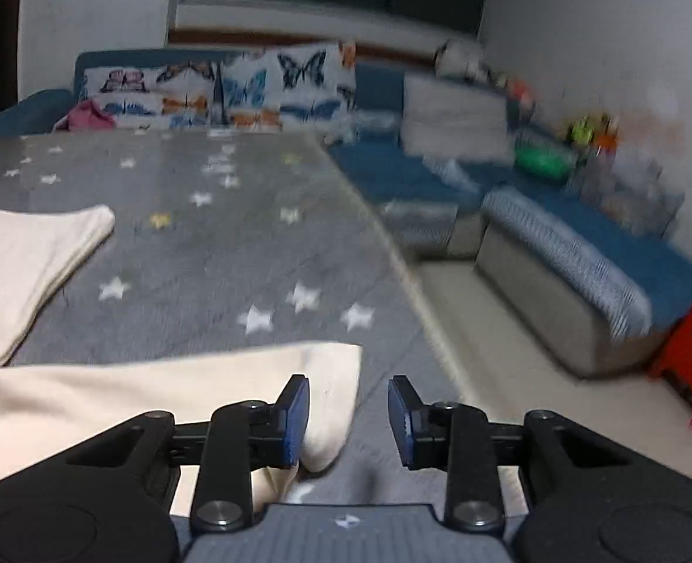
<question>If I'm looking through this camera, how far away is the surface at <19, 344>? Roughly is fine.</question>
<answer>0.2 meters</answer>
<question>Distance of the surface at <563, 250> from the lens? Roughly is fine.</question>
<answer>1.3 meters</answer>
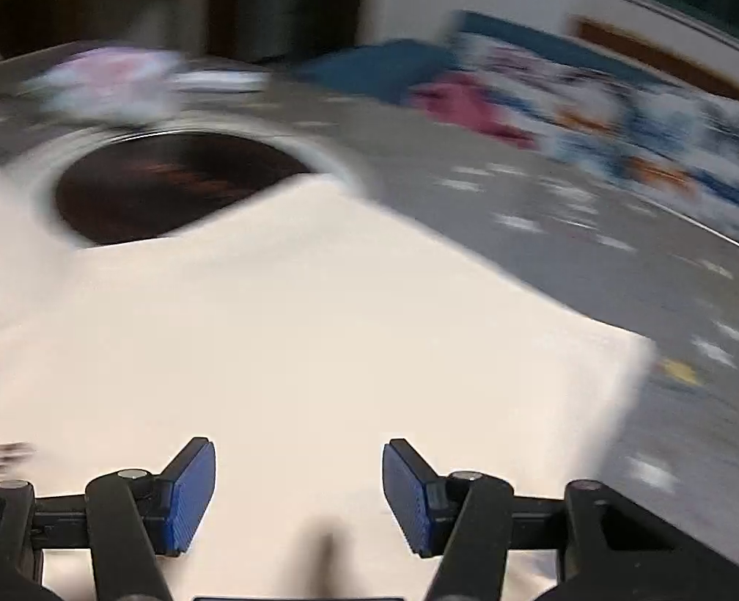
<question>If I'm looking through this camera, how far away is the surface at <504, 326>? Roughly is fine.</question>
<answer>0.3 meters</answer>
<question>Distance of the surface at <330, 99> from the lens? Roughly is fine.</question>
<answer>0.6 meters</answer>
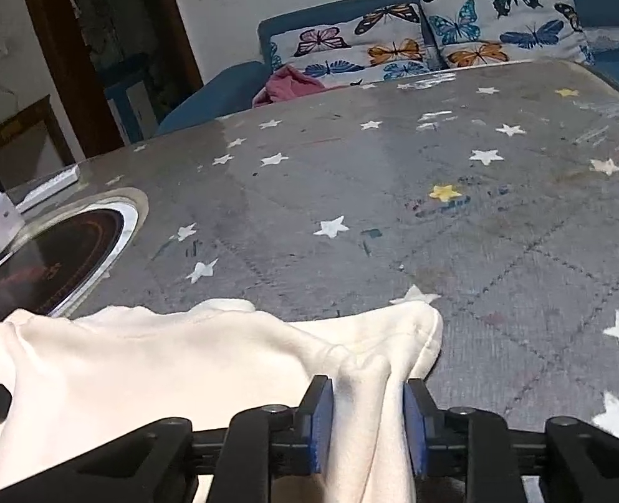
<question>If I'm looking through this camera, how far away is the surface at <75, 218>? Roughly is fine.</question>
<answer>0.5 meters</answer>
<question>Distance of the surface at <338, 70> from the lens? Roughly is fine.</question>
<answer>1.6 meters</answer>
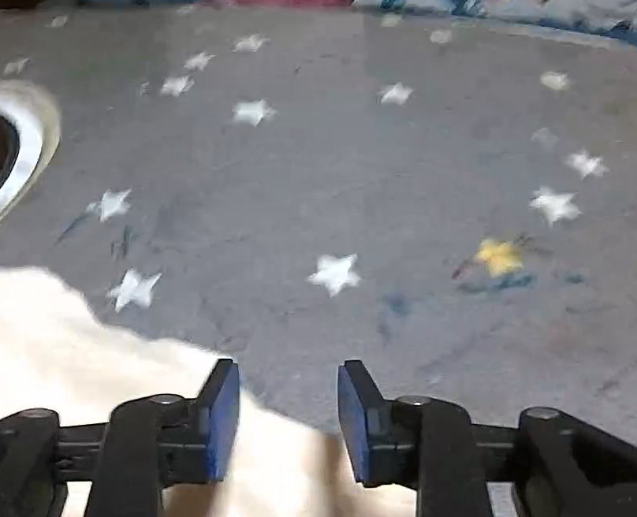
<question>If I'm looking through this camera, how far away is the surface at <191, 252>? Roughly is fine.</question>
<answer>0.3 meters</answer>
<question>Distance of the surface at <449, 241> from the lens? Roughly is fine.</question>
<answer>0.3 meters</answer>
